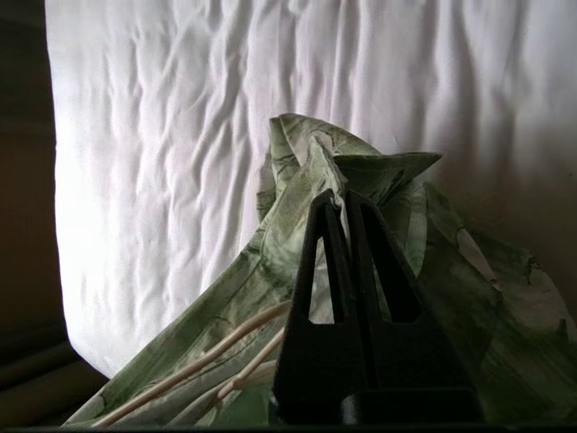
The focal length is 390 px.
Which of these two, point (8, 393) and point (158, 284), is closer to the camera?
point (158, 284)

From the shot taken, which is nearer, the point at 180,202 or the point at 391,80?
the point at 391,80

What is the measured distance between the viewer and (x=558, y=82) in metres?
0.229

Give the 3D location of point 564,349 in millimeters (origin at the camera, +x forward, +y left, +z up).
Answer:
(199, -150, -72)

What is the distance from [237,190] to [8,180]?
1.262 m

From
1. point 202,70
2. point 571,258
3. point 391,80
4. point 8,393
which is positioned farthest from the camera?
point 8,393

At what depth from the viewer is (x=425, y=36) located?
0.279 metres

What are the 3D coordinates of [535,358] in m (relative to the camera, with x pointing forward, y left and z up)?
(0.197, -0.132, -0.076)

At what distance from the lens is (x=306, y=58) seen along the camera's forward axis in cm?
34.5

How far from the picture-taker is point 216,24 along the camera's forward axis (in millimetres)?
409

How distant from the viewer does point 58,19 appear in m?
0.599

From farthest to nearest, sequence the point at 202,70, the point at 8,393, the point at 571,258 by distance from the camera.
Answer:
the point at 8,393
the point at 202,70
the point at 571,258

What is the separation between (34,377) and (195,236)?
1064 mm

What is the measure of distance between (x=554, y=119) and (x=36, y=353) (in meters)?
1.461

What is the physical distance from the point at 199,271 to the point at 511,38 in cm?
38.6

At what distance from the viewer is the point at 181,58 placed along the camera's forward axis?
446mm

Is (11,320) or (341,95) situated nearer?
(341,95)

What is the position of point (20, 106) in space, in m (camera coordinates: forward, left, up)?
(1.351, 0.901, 0.371)

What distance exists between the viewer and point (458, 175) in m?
0.274

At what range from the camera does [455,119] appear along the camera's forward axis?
0.271 metres

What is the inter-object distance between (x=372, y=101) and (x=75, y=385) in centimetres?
128.8

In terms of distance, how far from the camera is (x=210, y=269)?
458mm

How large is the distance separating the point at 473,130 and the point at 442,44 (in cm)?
6.6
